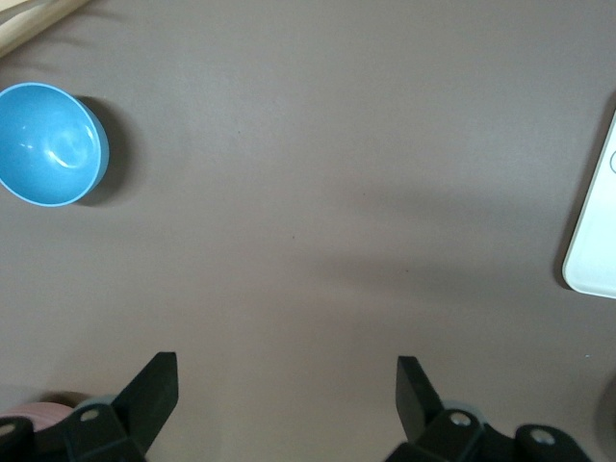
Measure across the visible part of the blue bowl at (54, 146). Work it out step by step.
Real size ≈ 13.3 cm
Edges: (54, 87), (54, 206)
Apparent size = 206 − 87 = 119 px
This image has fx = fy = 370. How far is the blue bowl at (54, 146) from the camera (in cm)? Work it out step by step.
Depth = focal length × real size / apparent size = 370 × 13.3 / 119 = 41.4 cm
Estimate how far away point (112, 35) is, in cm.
43.6
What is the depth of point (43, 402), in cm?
54.6
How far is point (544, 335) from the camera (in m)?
0.510
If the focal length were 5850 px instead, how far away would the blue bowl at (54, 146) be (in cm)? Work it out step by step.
Depth = focal length × real size / apparent size = 5850 × 13.3 / 119 = 653.8 cm
